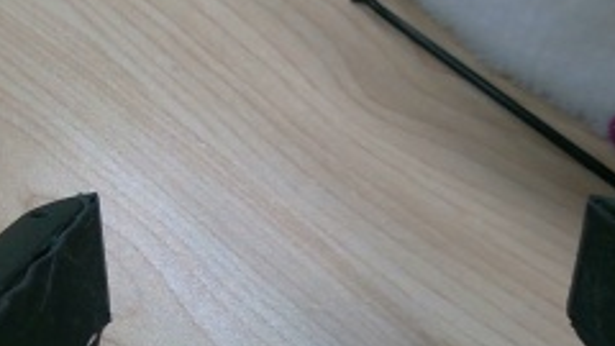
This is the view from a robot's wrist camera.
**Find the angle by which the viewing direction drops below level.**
56 deg

